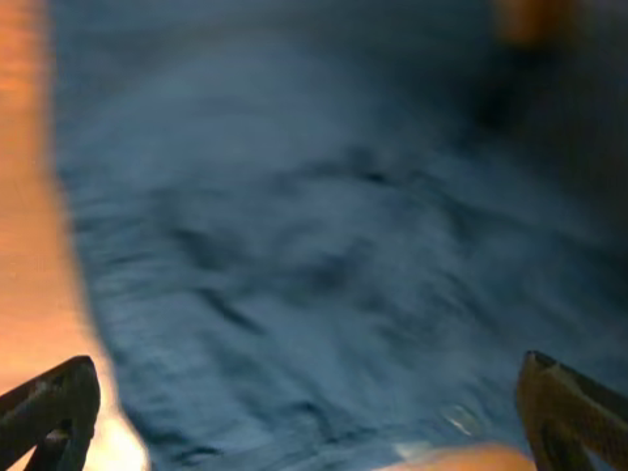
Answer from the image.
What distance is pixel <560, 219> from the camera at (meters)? 0.271 meters.
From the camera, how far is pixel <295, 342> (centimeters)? 29.3 centimeters.
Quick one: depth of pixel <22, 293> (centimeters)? 30.1 centimeters.
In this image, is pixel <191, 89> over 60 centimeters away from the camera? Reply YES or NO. NO.
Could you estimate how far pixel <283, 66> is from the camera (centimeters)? 28.6 centimeters.
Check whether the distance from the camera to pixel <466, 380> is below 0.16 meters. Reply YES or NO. NO.
